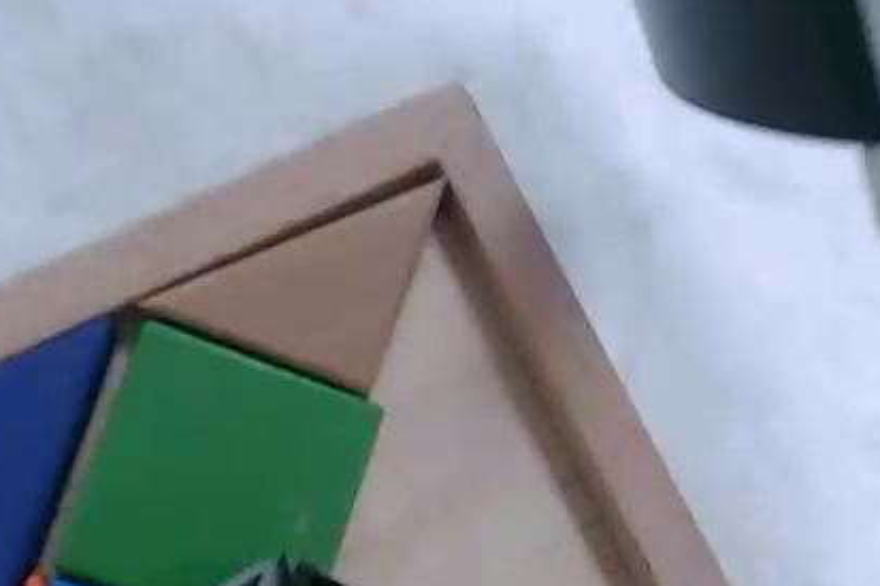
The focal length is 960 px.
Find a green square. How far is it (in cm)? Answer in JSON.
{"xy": [224, 465], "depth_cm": 13.5}
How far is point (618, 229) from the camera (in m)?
0.157
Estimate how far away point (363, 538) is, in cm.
14.3
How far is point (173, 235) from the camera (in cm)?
14.2
